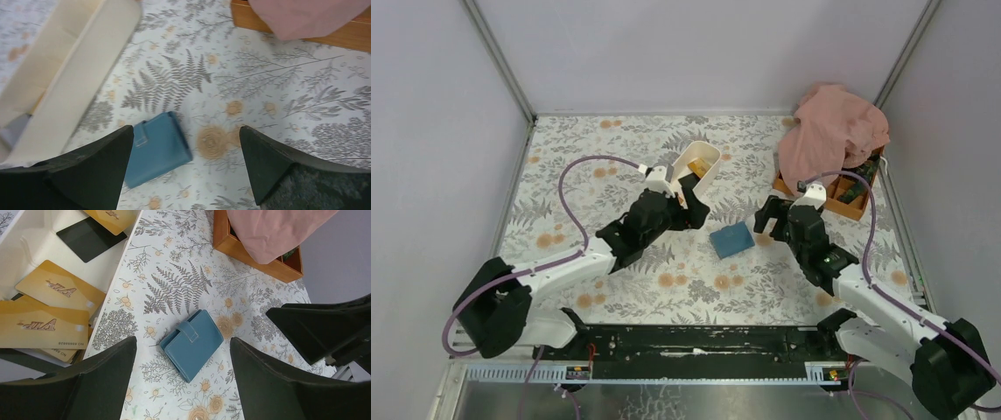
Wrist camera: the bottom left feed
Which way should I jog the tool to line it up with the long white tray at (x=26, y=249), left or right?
Left, that's it.
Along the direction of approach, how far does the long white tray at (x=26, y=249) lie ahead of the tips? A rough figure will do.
About 12 cm.
